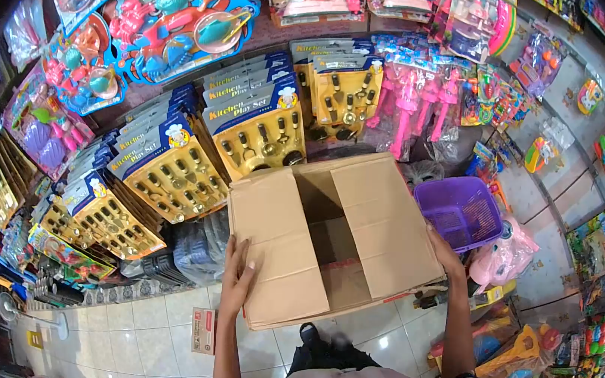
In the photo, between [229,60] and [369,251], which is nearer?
[369,251]

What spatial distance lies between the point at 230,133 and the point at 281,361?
4.242 feet

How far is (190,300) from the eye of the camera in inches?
58.26

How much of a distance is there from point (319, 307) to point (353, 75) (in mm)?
640

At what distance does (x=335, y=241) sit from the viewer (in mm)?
779

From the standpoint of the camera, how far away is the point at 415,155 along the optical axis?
1.423 meters

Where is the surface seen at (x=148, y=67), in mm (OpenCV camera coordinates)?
(-295, -241, 323)

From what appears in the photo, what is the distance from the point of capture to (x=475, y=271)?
2.785 feet

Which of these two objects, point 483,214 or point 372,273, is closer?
point 372,273

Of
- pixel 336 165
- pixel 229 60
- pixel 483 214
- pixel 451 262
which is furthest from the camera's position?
pixel 483 214

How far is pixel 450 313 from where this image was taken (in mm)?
361

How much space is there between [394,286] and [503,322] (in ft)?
4.147

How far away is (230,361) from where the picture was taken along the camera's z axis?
0.330m

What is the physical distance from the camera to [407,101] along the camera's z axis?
68.5 centimetres

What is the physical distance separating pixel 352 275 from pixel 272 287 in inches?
7.55

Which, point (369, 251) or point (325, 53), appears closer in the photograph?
point (369, 251)

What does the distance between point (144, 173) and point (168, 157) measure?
9.9 centimetres

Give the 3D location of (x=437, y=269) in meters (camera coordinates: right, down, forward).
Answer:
(0.294, 0.171, 0.415)

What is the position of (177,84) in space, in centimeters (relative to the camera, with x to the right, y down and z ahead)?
(-45.5, -39.1, 68.8)

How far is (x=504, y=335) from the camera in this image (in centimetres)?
68.0

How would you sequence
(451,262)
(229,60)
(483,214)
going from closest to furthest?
1. (451,262)
2. (229,60)
3. (483,214)

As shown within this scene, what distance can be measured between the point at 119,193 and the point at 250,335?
1.293m

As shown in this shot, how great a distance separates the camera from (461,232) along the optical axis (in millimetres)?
852
